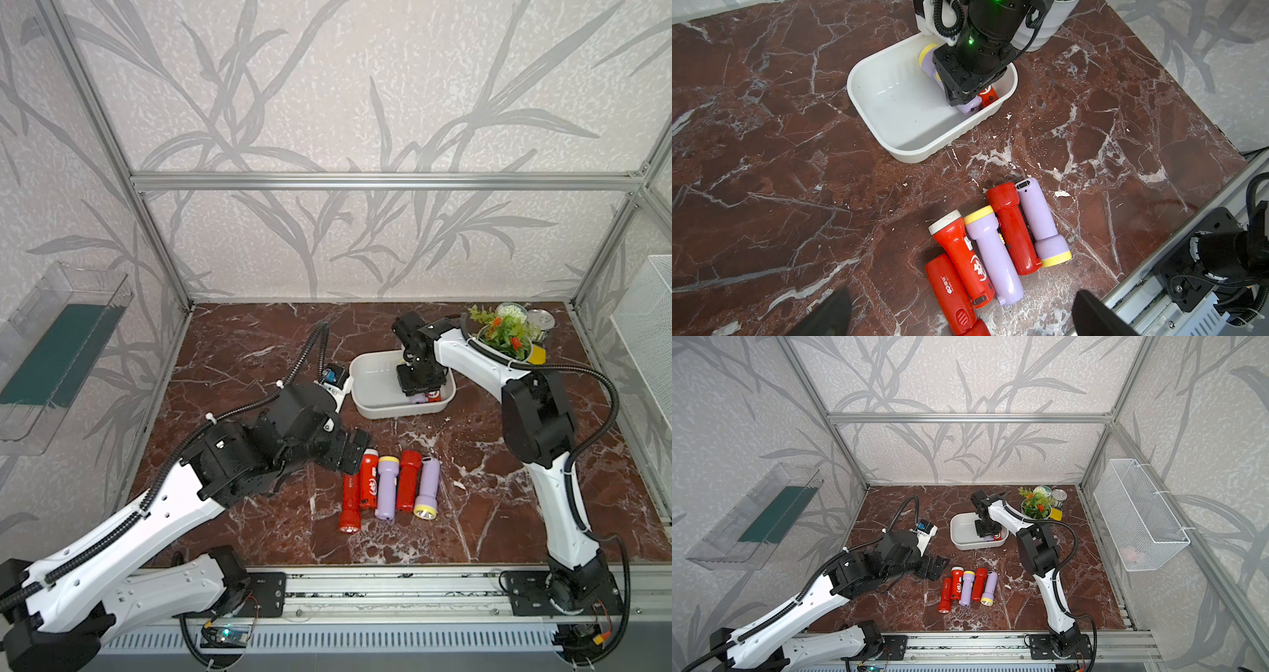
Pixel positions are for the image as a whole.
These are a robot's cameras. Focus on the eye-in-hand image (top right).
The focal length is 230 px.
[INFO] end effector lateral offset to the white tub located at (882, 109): 13.1 centimetres left.
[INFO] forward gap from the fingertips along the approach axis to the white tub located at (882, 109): 32.8 centimetres.
